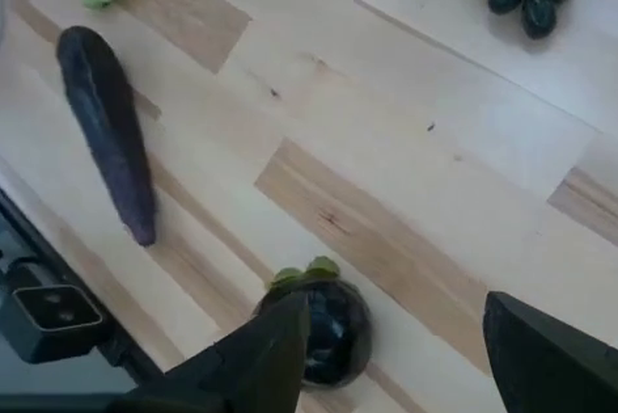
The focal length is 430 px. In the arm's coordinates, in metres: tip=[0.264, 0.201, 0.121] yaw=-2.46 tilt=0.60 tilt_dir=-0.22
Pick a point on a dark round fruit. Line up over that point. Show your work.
Dark round fruit: pixel (534, 28)
Going straight down, the gripper lands at: (474, 293)
Offset right in the picture ≈ 0.036 m
Offset up in the picture ≈ 0.135 m
Picture right, in the arm's axes = (cos(yaw), sin(yaw)) = (cos(-2.46), sin(-2.46)) = (-0.777, -0.630)
Picture up, in the arm's axes = (-sin(yaw), cos(yaw)) = (0.630, -0.777)
Move = offset right × picture right + offset up × picture up = 0.036 × (-0.777, -0.630) + 0.135 × (0.630, -0.777) = (0.057, -0.128) m
Target = tip + move = (0.264, 0.201) + (0.057, -0.128) = (0.321, 0.073) m
Distance to move = √(0.057² + (-0.128)²) = 0.140 m
Lined up before the move (within 0.02 m)? 0.140 ≥ 0.02, so no
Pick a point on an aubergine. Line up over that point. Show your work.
Aubergine: pixel (98, 91)
Going straight down, the gripper lands at: (474, 293)
Offset right in the picture ≈ -0.242 m
Offset up in the picture ≈ 0.135 m
Picture right, in the arm's axes = (cos(yaw), sin(yaw)) = (cos(-2.46), sin(-2.46)) = (-0.777, -0.630)
Picture up, in the arm's axes = (-sin(yaw), cos(yaw)) = (0.630, -0.777)
Move = offset right × picture right + offset up × picture up = -0.242 × (-0.777, -0.630) + 0.135 × (0.630, -0.777) = (0.273, 0.048) m
Target = tip + move = (0.264, 0.201) + (0.273, 0.048) = (0.537, 0.249) m
Distance to move = √(0.273² + 0.048²) = 0.277 m
Lined up before the move (within 0.02 m)? 0.277 ≥ 0.02, so no
